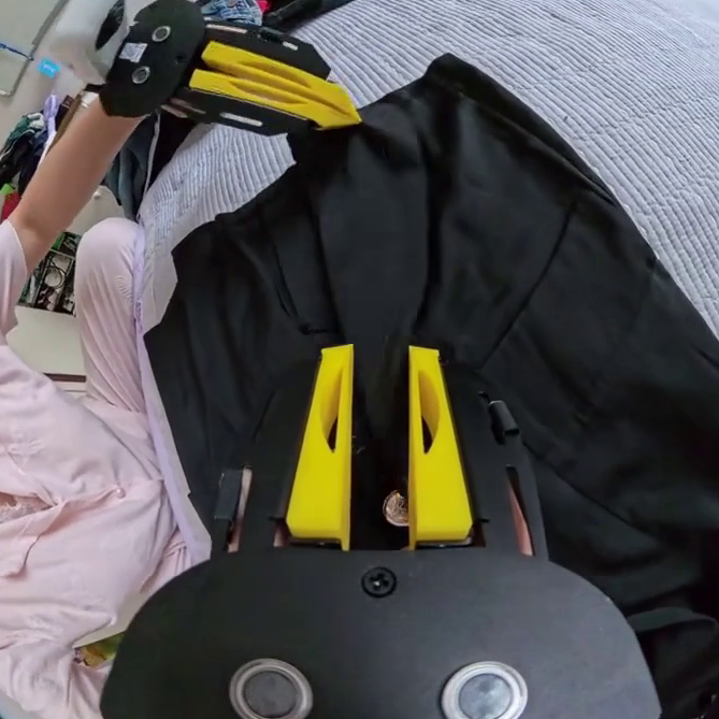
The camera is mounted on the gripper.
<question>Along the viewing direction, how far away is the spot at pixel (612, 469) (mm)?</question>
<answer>Roughly 114 mm from the viewpoint.</answer>
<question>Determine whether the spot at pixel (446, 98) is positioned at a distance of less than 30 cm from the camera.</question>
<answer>Yes</answer>
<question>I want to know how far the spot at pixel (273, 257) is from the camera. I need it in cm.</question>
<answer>Approximately 22.2 cm.</answer>
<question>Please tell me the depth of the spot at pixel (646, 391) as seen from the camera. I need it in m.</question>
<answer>Roughly 0.107 m.</answer>
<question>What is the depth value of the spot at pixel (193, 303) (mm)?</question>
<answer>Roughly 252 mm.</answer>
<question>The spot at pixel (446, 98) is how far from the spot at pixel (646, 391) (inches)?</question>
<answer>They're about 9.3 in apart.</answer>
